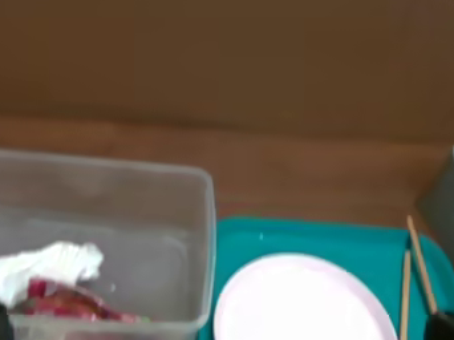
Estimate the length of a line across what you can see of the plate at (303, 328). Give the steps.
Actual size ~ 18.5 cm
Edges: (214, 332), (394, 332)
Apparent size = 394 - 214 = 180 px
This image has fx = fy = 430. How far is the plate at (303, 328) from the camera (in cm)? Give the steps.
Distance from the camera = focal length * actual size / apparent size = 430 * 18.5 / 180 = 44.2 cm
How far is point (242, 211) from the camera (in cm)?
56.8
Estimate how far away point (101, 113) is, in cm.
67.1
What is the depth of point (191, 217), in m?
0.491
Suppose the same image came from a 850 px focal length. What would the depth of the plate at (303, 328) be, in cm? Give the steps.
Distance from the camera = focal length * actual size / apparent size = 850 * 18.5 / 180 = 87.4 cm
